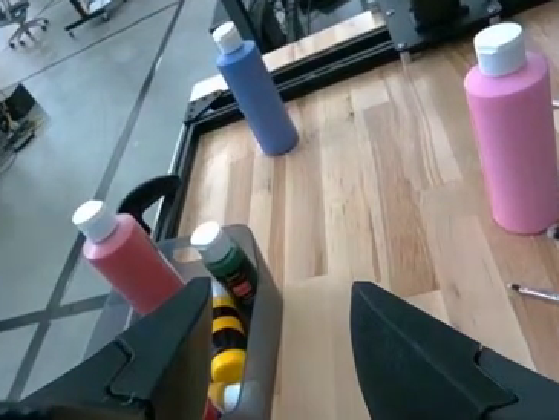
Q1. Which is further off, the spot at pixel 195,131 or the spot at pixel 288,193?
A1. spot at pixel 195,131

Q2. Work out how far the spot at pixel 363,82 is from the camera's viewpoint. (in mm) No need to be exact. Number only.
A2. 670

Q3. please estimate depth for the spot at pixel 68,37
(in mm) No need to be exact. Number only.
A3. 5568

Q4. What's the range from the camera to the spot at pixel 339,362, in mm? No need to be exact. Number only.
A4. 389

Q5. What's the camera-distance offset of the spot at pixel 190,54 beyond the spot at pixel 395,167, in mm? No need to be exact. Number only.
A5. 3087

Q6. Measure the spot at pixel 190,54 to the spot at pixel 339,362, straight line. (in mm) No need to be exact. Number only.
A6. 3527

